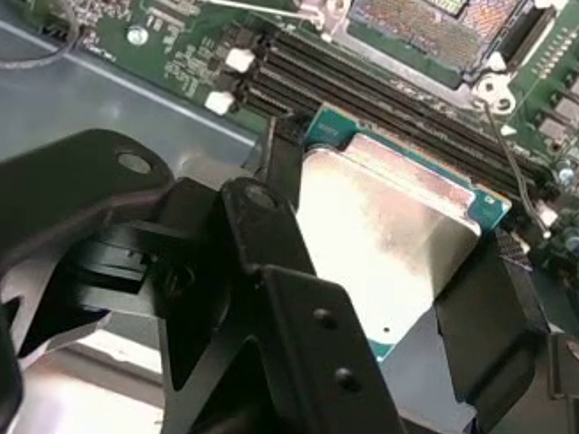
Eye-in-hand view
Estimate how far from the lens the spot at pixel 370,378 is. 8.2 centimeters
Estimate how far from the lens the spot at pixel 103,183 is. 10.2 centimeters
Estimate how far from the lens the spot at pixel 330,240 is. 15.0 centimeters
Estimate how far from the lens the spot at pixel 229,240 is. 10.5 centimeters
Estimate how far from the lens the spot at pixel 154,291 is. 11.3 centimeters
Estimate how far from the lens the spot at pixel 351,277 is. 15.4 centimeters
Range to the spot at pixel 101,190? 10.1 centimeters
